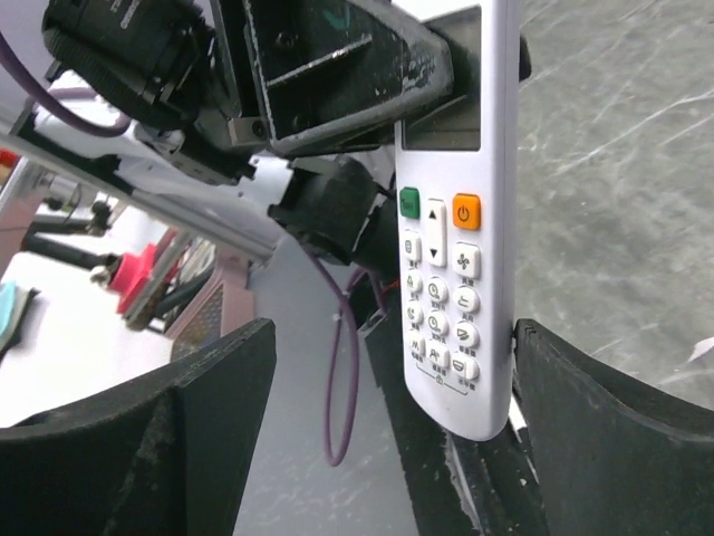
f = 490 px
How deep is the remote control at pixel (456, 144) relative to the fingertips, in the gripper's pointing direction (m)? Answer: 0.032 m
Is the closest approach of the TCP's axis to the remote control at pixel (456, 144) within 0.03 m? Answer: Nope
